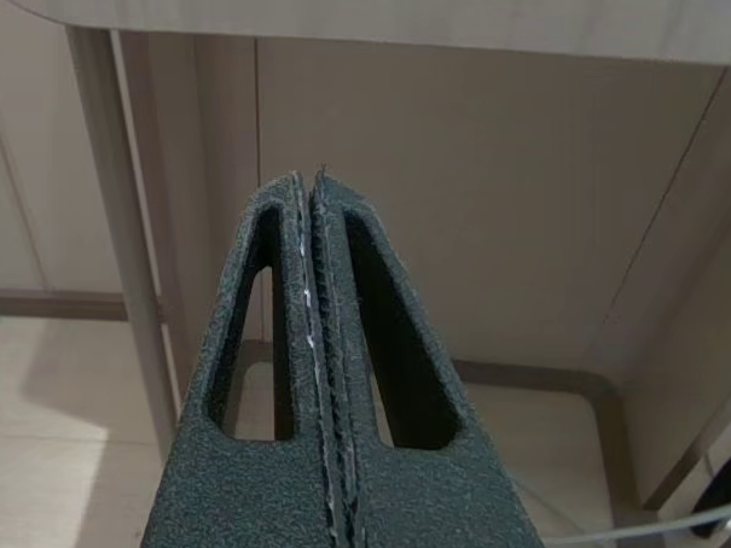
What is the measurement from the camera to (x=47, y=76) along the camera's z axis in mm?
694

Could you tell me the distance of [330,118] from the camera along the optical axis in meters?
0.680

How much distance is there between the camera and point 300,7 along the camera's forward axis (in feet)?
0.739

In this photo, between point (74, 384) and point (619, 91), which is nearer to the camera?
point (619, 91)

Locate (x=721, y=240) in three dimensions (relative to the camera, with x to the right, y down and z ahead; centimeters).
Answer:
(30.2, -3.0, 73.1)

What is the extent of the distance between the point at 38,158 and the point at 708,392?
2.204 ft

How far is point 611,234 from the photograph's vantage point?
2.597 ft

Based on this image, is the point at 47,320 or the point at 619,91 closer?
the point at 619,91

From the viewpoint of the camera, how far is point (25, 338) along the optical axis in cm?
92.8

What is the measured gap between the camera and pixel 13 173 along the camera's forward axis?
30.83 inches

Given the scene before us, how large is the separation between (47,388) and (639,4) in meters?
0.827

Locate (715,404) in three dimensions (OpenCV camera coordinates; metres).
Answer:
(0.294, 0.111, 0.731)

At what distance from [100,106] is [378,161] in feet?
1.413

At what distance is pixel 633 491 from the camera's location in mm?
882

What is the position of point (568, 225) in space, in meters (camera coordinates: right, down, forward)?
(0.188, -0.048, 0.781)

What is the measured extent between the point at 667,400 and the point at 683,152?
0.254m

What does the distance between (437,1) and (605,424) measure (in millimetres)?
787

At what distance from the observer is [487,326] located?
91.0 cm

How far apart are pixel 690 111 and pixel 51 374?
71.8cm

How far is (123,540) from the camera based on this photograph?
31.30 inches

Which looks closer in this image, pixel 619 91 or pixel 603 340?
pixel 619 91
